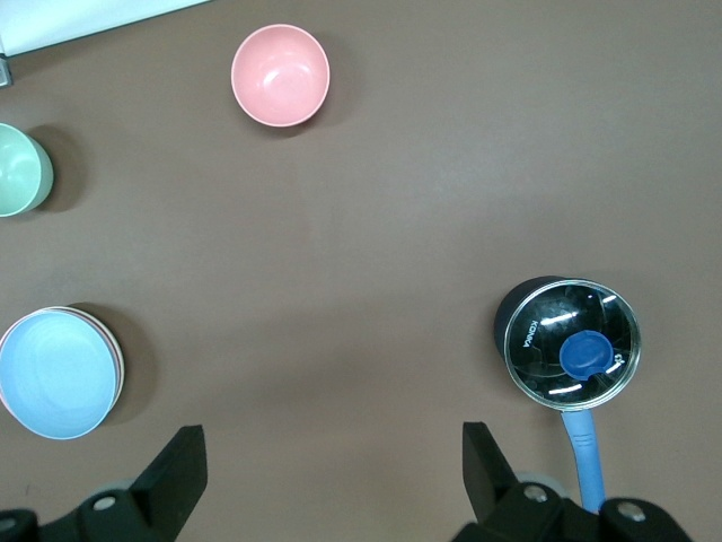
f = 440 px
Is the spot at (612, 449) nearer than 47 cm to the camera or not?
No.
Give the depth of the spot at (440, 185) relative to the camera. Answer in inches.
Approximately 25.1 in.
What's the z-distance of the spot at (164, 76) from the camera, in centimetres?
It's roughly 65.6 cm from the lens.
